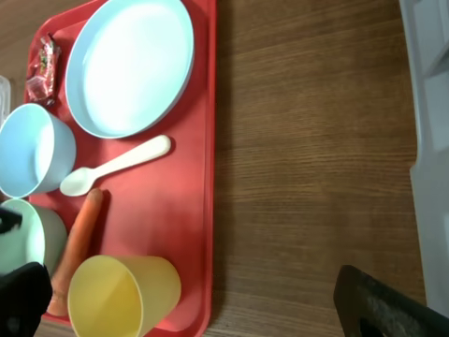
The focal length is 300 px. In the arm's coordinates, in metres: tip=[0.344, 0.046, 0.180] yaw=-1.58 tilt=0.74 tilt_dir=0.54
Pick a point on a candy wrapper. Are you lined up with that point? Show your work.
Candy wrapper: at (43, 69)
Spot straight below the gripper: (283, 244)
Gap right in the picture ≈ -0.315 m
Gap up in the picture ≈ 0.230 m
Picture right, in the arm's axes = (cos(yaw), sin(yaw)) = (cos(-1.58), sin(-1.58)) = (-0.009, -1.000)
Picture up, in the arm's axes = (-sin(yaw), cos(yaw)) = (1.000, -0.009)
Move = gap right × picture right + gap up × picture up = -0.315 × (-0.009, -1.000) + 0.230 × (1.000, -0.009) = (0.233, 0.313) m
Goal = tip + move = (0.344, 0.046) + (0.233, 0.313) = (0.577, 0.359) m
Length of the move = √(0.233² + 0.313²) = 0.390 m
Lined up (within 0.02 m)? 0.390 ≥ 0.02, so no
